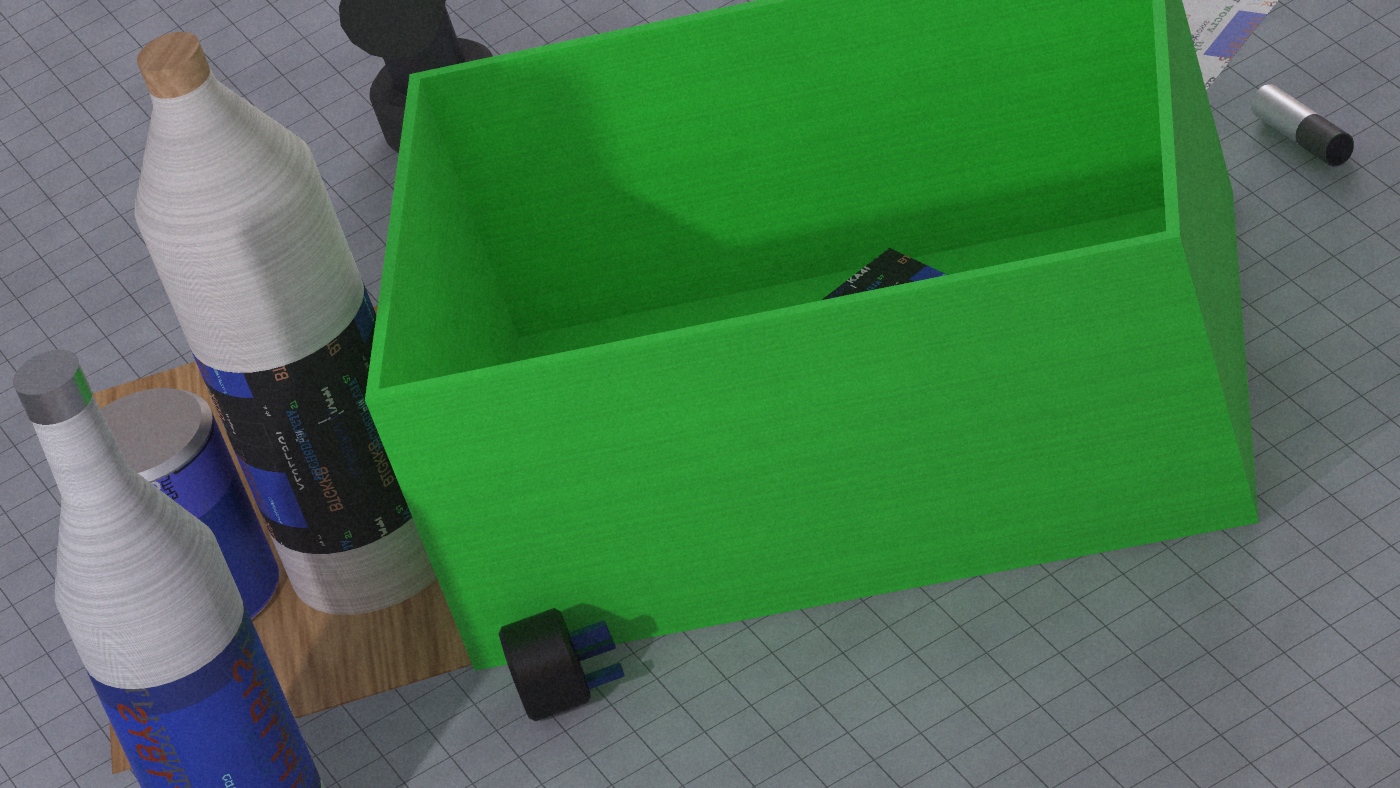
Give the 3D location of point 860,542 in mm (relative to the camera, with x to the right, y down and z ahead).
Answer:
(75, 69, 2394)

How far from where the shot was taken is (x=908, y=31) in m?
2.52

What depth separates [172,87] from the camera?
235.4 cm

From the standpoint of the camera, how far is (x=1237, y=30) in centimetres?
269.0

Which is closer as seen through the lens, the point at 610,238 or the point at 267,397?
the point at 267,397

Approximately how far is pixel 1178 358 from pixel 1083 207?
27.6cm

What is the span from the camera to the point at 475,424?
92.82 inches

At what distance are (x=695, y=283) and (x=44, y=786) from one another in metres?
0.42

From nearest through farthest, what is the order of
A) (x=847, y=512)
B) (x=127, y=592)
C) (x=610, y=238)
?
1. (x=127, y=592)
2. (x=847, y=512)
3. (x=610, y=238)

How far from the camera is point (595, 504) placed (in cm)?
238.5

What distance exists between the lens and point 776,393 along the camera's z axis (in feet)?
7.68

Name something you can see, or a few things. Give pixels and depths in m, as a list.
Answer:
- bottle (156, 609): 2.242 m
- plug (555, 662): 2.384 m

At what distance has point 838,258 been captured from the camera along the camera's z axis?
260.9 centimetres

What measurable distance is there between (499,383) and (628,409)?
2.37 inches

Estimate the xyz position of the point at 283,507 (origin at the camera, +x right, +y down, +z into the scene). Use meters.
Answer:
(-0.200, 0.055, 2.476)

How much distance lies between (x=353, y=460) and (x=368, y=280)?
291 millimetres

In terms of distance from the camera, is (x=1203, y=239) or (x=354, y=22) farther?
(x=354, y=22)

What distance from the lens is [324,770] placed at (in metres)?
2.43
